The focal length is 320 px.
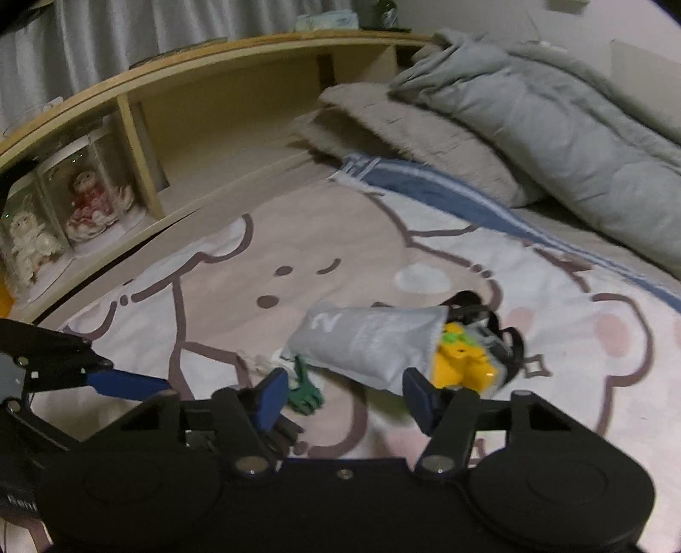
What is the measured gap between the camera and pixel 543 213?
46.8 cm

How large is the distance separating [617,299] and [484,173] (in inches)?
11.27

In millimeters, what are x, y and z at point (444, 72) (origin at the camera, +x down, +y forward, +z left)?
(-348, 390, -152)

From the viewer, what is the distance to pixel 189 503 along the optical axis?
4.1 centimetres

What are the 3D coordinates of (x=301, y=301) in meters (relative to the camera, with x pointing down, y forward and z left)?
(0.006, 0.328, 0.047)

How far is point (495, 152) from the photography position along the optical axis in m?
0.449

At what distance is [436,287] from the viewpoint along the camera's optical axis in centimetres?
32.9

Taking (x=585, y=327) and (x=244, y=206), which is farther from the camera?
(x=244, y=206)

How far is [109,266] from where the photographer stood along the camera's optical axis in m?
0.463

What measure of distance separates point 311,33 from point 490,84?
1.319ft

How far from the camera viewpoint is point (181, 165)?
69.9 cm

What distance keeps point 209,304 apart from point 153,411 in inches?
10.68

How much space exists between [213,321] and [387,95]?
1.571 ft

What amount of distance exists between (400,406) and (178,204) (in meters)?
0.542

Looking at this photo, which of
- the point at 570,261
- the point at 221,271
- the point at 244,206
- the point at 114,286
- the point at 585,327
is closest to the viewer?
the point at 585,327

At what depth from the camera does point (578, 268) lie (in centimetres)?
28.7

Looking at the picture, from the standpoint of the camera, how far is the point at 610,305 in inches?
9.59

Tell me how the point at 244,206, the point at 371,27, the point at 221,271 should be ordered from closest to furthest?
the point at 221,271
the point at 244,206
the point at 371,27

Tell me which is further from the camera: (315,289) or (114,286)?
(114,286)

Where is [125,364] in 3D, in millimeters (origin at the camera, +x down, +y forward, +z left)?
(71, 262, 227)

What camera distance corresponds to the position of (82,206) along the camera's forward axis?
17.29 inches

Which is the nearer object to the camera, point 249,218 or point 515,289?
point 515,289

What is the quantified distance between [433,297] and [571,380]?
0.536 ft
